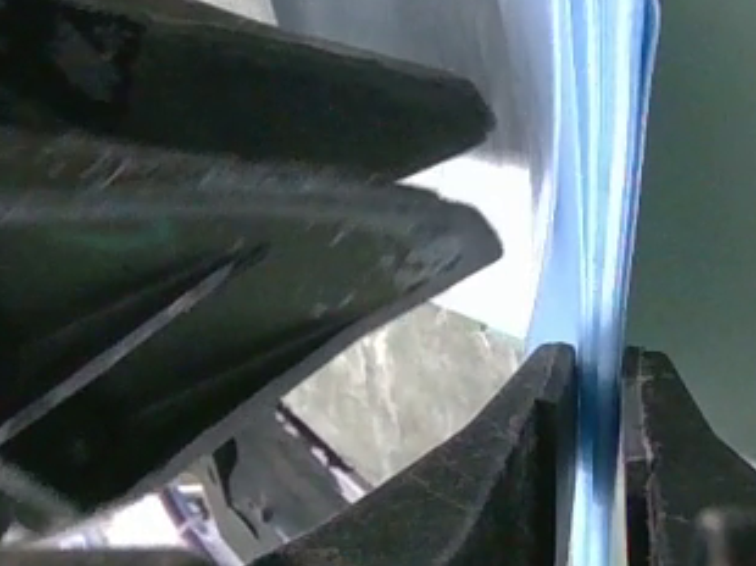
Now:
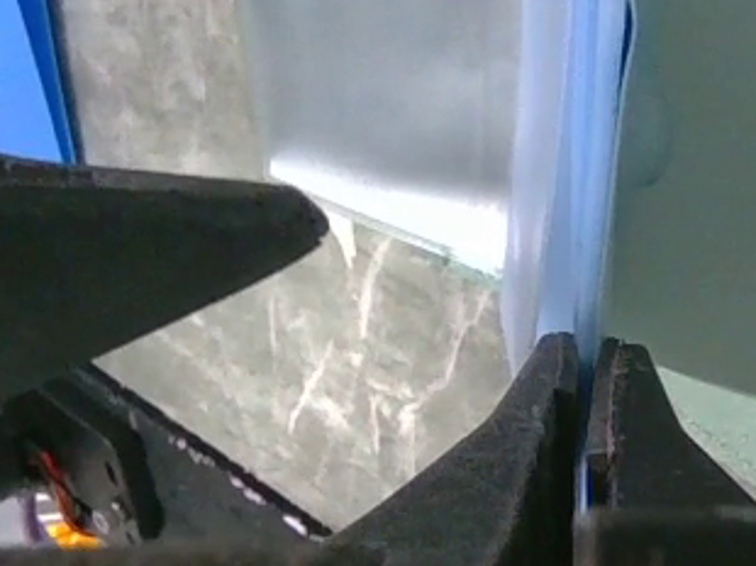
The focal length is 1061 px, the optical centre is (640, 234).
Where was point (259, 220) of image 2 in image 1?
moved
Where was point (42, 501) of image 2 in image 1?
hidden
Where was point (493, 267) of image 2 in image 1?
hidden
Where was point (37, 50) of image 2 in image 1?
hidden
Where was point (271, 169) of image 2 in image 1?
hidden
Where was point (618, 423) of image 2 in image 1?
on the gripper
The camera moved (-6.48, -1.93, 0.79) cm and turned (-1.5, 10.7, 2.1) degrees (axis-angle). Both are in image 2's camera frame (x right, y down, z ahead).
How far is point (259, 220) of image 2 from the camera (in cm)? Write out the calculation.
Match in image 1: it moved, so can't triangulate
Depth by eye: about 16.7 cm
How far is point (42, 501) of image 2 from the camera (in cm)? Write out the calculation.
Match in image 1: hidden, so can't triangulate
Depth by eye: about 43.6 cm
